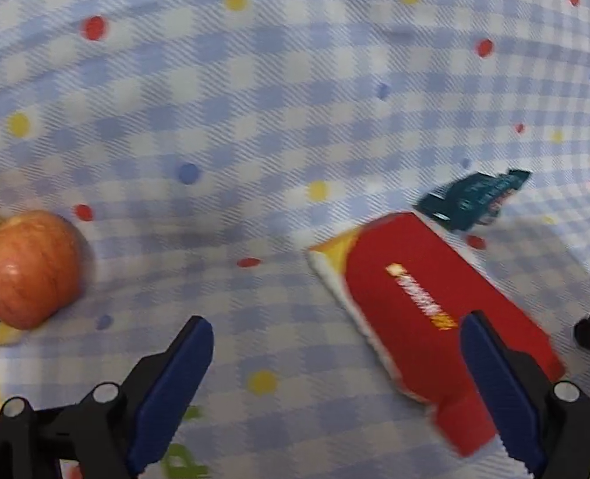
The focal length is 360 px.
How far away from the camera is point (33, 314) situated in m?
0.169

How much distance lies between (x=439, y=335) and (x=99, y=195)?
0.211 metres

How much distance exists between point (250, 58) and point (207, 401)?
0.168 m

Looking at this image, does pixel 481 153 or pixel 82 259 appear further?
pixel 481 153

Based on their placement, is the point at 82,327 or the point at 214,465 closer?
the point at 214,465

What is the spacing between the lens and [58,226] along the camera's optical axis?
0.190 meters

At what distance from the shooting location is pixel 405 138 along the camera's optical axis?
0.792 feet

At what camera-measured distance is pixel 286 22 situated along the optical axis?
0.162 meters

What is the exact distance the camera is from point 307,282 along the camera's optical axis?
0.690 feet

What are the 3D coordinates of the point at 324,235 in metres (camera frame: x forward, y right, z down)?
(0.251, 0.021, -0.003)

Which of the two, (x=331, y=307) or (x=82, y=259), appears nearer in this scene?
(x=331, y=307)

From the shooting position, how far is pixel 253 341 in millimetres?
171

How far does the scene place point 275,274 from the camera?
0.217 m

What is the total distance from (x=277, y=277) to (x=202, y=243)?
0.204ft

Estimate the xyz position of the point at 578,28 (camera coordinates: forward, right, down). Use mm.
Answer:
(200, 245, -188)

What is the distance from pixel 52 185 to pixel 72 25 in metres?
0.100

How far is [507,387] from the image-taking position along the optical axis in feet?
0.244
